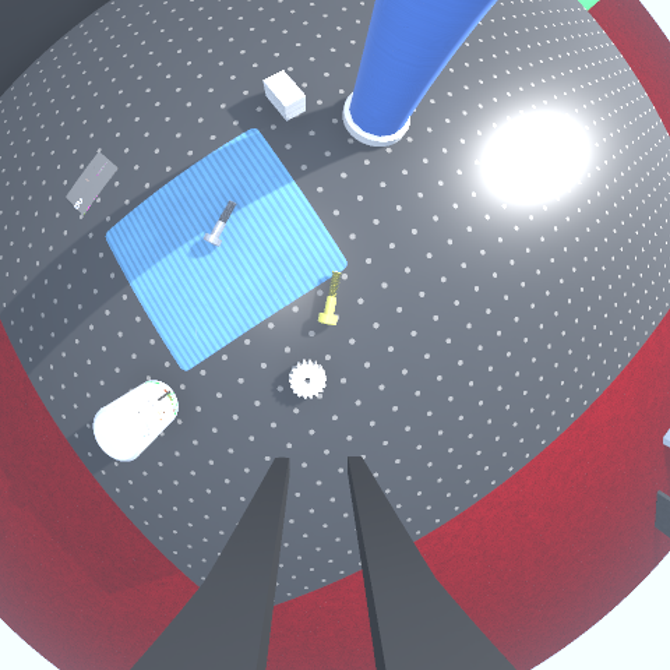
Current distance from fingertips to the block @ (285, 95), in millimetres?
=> Estimated at 414 millimetres.
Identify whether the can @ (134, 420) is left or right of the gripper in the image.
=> Left, no doubt.
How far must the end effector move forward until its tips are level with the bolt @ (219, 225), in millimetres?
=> 294 millimetres.
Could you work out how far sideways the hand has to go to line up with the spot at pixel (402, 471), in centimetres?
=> Should be 12.6 centimetres right.
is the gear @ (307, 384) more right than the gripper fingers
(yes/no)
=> no
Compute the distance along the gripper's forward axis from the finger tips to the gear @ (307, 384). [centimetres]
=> 29.0 centimetres from the fingertips.
